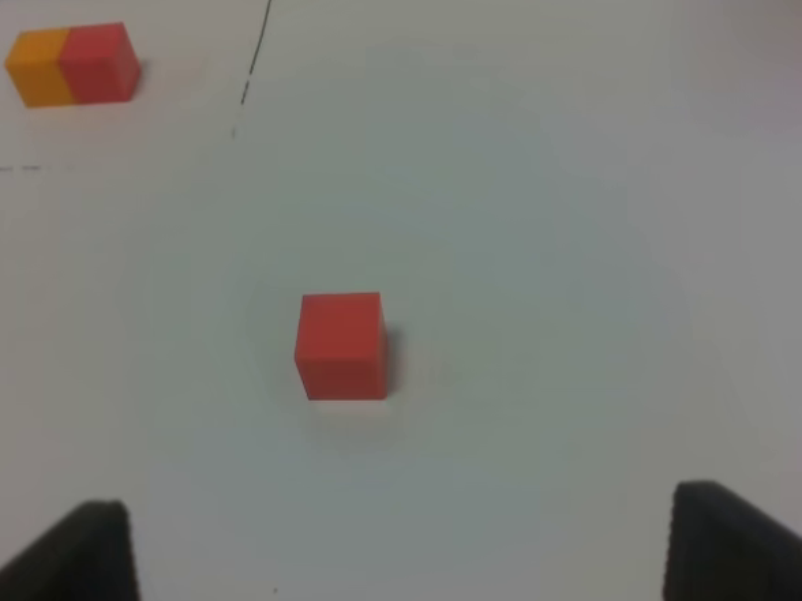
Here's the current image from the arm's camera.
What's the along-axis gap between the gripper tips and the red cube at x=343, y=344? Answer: 26.2 centimetres.
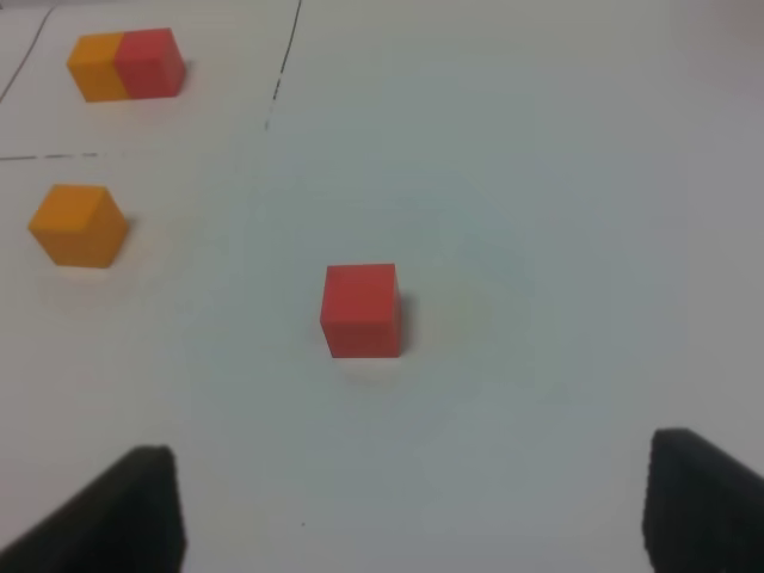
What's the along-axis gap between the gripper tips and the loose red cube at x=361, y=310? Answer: 26.2 centimetres.
